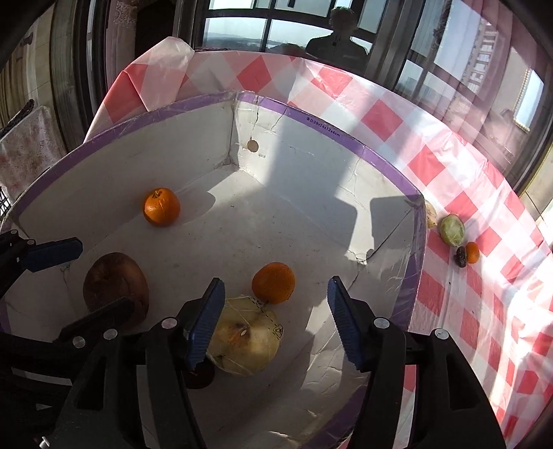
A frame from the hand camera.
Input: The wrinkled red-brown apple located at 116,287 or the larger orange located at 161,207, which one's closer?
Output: The wrinkled red-brown apple
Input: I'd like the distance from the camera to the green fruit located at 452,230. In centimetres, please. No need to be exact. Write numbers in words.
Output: Twenty-eight centimetres
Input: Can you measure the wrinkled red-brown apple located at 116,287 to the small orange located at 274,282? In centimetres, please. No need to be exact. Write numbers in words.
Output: Thirteen centimetres
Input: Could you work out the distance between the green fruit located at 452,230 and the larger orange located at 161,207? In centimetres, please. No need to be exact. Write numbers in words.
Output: Forty-four centimetres
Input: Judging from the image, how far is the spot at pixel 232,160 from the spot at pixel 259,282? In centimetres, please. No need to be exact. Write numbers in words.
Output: Twenty centimetres
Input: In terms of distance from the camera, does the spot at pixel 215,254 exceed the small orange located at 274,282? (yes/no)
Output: Yes
